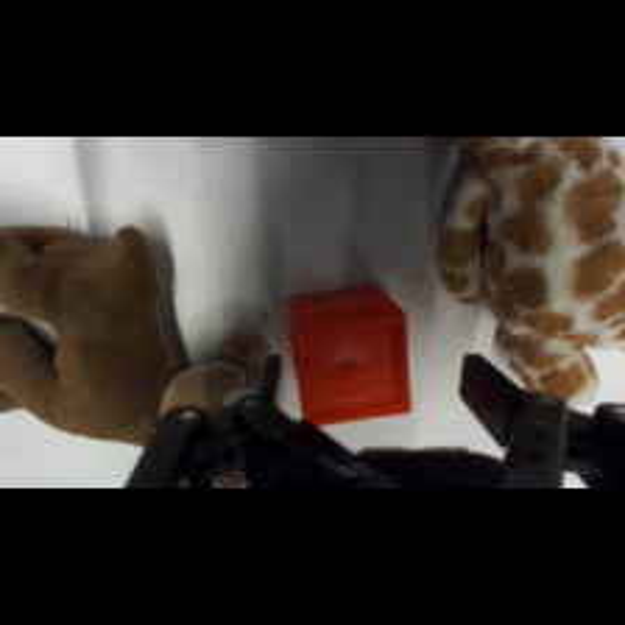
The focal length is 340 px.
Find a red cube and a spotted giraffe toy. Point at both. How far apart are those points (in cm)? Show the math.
Red cube: pixel (350, 352), depth ≈ 16.7 cm
Spotted giraffe toy: pixel (545, 252), depth ≈ 15.0 cm
Gap in the image plane ≈ 9.7 cm
Depth gap = 16.7 - 15.0 = 1.7 cm
Straight-line distance = sqrt(gap in the image plane^2 + depth gap^2) = sqrt(9.7^2 + 1.7^2) = 9.8 cm
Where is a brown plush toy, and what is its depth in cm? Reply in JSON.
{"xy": [90, 336], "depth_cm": 16.3}
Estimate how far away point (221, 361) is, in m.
0.179
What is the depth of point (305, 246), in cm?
19.7
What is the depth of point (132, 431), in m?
0.179
